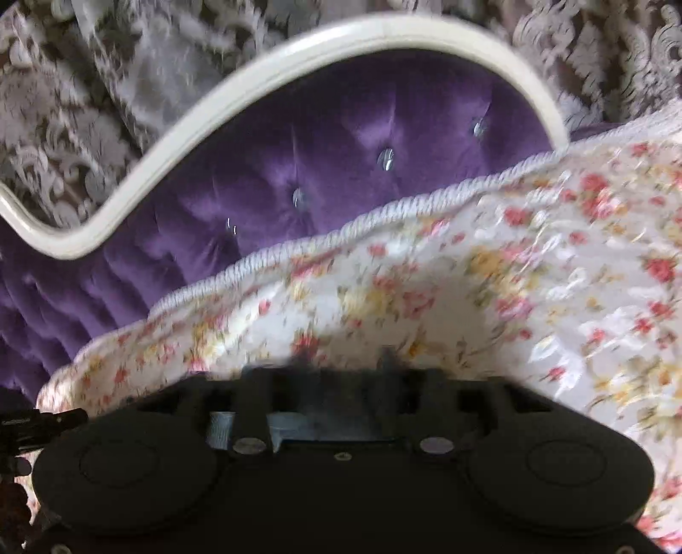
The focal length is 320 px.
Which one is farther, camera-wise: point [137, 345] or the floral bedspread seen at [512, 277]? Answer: Point [137, 345] sits farther back.
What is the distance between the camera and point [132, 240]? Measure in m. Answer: That's 0.354m.
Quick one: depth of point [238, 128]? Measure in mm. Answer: Approximately 284mm.
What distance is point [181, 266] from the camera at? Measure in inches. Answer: Point [181, 266] sits about 14.0in away.
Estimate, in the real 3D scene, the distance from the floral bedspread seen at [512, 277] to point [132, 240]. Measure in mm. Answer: About 428mm.
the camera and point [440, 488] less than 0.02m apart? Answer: no
